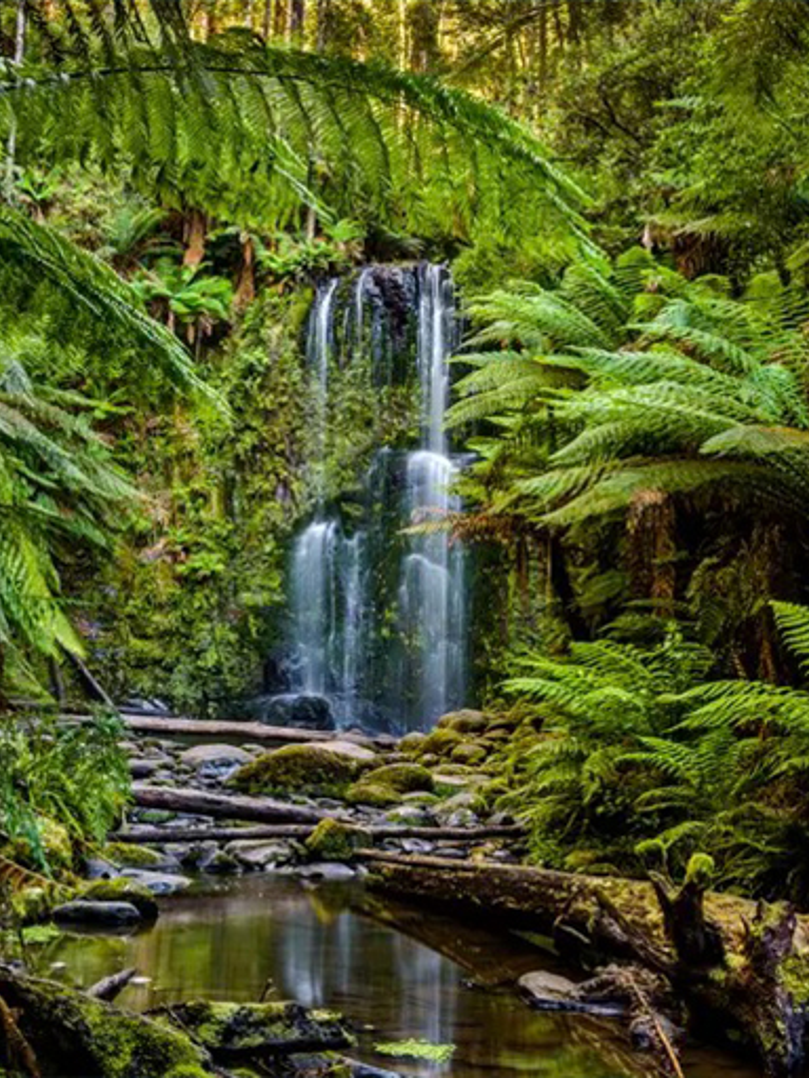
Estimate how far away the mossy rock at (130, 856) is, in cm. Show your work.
Opposite edges: (101, 852), (165, 860)
Actual size ~ 29.5 cm
Size in pixels = sqrt((165 - 101)**2 + (860 - 852)**2) = 64 px
Focal length ~ 1140 px
Distance from the camera = focal length * actual size / size in pixels = 1140 * 29.5 / 64 = 525.5 cm
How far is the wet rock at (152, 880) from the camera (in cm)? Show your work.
Opposite edges: (121, 875), (192, 884)
Actual size ~ 30.3 cm
Size in pixels = sqrt((192 - 121)**2 + (884 - 875)**2) = 72 px
Distance from the camera = focal length * actual size / size in pixels = 1140 * 30.3 / 72 = 479.8 cm
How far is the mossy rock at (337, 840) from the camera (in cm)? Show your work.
Opposite edges: (309, 833), (368, 847)
Actual size ~ 29.5 cm
Size in pixels = sqrt((368 - 309)**2 + (847 - 833)**2) = 61 px
Distance from the camera = focal length * actual size / size in pixels = 1140 * 29.5 / 61 = 551.3 cm
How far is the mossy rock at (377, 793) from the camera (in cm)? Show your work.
Opposite edges: (347, 789), (400, 801)
Actual size ~ 33.1 cm
Size in pixels = sqrt((400 - 347)**2 + (801 - 789)**2) = 54 px
Distance from the camera = focal length * actual size / size in pixels = 1140 * 33.1 / 54 = 698.8 cm
